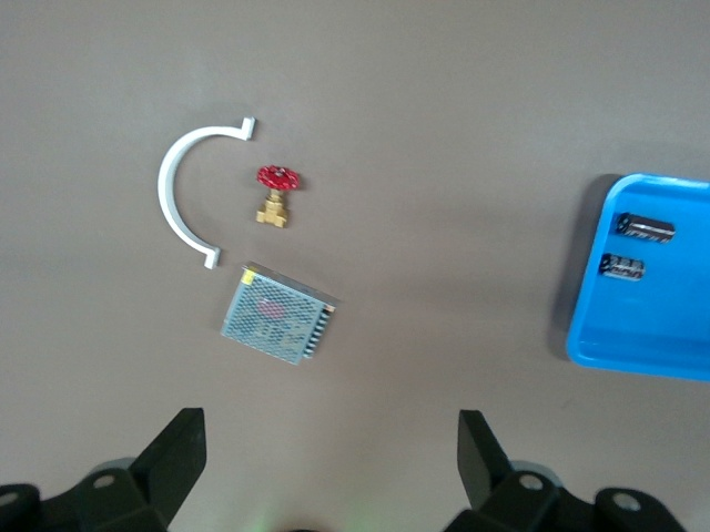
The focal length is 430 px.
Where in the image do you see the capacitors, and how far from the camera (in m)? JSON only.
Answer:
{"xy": [645, 228], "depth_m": 0.545}

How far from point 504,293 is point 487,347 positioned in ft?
0.273

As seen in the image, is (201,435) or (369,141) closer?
(201,435)

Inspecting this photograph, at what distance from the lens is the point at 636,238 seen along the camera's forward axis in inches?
22.67

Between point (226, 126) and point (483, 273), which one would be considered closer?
point (226, 126)

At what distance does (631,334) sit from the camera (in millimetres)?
609

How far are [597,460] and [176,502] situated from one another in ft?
2.369

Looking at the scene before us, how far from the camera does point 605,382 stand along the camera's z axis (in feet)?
2.069

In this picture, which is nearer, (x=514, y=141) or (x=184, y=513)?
(x=514, y=141)

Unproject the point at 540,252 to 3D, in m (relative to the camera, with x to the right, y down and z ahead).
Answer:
(0.247, -0.025, 0.581)

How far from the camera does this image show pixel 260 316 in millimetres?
566

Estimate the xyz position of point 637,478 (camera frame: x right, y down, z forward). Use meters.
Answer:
(0.440, 0.328, 0.672)

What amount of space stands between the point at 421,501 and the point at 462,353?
0.861 feet

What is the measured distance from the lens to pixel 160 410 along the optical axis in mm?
639

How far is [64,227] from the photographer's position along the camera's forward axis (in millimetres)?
571

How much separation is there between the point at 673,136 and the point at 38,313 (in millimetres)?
886

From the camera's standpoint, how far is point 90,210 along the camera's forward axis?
1.853ft

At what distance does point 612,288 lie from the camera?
0.593 m
